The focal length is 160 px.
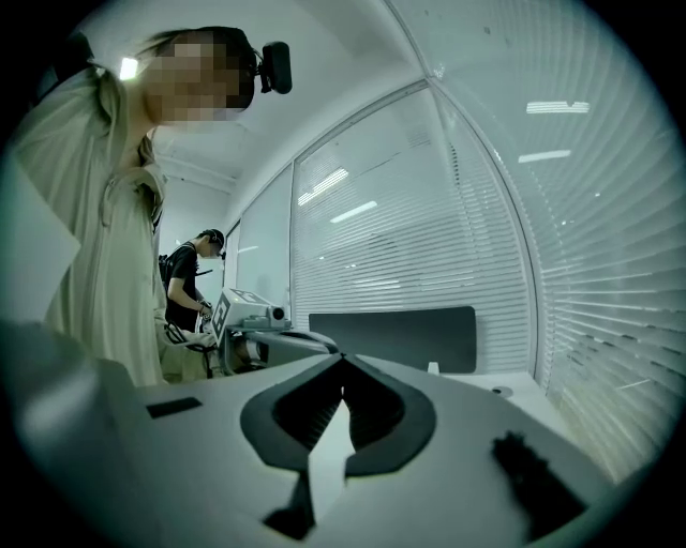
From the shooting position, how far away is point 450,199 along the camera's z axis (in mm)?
564

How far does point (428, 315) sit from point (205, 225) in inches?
143.14

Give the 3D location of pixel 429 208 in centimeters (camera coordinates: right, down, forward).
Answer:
(36.2, -27.2, 61.2)

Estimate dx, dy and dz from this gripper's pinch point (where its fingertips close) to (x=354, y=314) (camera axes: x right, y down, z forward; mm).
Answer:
(55, 137, 613)

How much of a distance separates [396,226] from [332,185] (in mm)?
534

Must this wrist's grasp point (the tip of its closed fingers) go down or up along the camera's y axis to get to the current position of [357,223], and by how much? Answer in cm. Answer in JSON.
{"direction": "up", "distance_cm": 30.9}

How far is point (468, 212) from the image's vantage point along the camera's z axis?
20.51 inches

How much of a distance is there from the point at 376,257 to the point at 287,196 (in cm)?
101.8

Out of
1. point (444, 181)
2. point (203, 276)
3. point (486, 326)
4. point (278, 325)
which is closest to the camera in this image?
point (278, 325)

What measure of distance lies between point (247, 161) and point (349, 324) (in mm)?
3307

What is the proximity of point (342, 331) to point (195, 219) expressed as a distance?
3425mm

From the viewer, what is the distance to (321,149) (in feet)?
3.644

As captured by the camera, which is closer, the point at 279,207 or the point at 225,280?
the point at 279,207

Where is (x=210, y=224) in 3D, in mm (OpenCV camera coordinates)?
(-2542, -922, 2521)

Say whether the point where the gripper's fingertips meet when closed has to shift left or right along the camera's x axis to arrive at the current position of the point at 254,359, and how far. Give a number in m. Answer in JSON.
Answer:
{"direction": "left", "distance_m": 0.090}

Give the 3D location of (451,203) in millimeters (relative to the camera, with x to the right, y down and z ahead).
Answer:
(441, -280, 561)

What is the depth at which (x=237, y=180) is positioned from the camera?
2660mm

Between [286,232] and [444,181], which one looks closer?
[444,181]

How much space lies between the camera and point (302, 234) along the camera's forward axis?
1.084 m

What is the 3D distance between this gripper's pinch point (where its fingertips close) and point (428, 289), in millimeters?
589

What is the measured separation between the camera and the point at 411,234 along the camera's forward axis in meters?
0.650

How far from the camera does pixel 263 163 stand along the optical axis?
72.98 inches

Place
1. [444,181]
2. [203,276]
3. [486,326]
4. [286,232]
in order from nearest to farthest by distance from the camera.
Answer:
[486,326] < [444,181] < [286,232] < [203,276]

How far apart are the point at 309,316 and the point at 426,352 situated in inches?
24.90

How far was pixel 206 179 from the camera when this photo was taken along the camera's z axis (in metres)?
2.439

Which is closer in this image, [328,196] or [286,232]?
[328,196]

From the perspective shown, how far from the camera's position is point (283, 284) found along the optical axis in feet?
3.766
